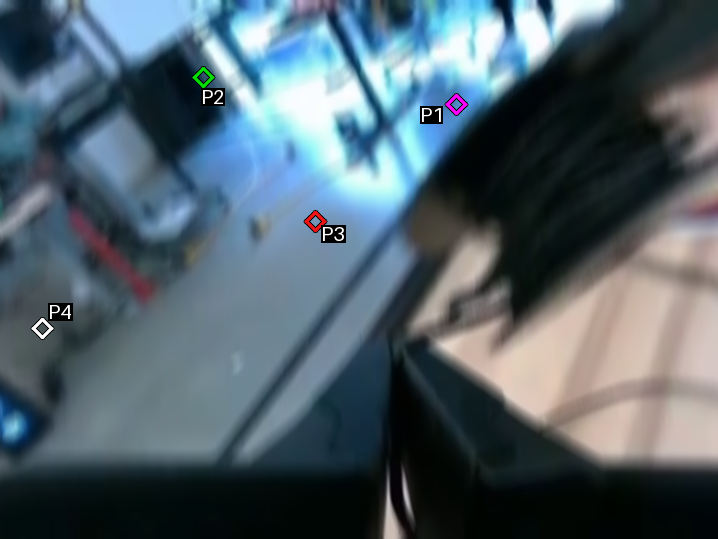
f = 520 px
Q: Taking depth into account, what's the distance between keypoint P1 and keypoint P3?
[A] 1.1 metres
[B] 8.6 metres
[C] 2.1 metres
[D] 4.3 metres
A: A
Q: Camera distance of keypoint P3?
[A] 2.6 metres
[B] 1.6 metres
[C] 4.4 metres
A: A
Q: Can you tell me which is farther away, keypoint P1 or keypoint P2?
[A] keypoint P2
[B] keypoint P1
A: A
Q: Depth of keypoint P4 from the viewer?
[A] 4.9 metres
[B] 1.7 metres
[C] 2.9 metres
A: C
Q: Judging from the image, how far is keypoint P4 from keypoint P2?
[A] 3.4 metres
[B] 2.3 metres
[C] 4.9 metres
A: B
